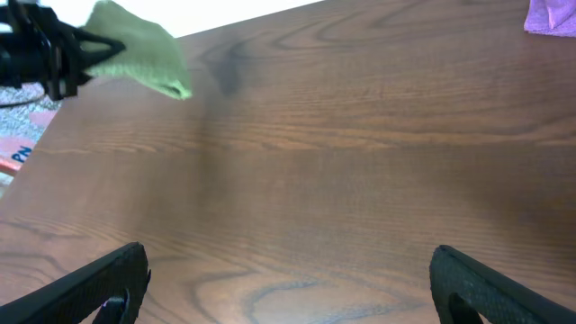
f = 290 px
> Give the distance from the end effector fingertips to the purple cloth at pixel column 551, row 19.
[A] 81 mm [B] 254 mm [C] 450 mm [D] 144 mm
C
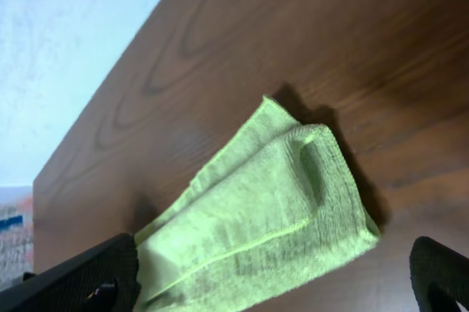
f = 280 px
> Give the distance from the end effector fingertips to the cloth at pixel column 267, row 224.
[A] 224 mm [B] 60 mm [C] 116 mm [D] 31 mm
C
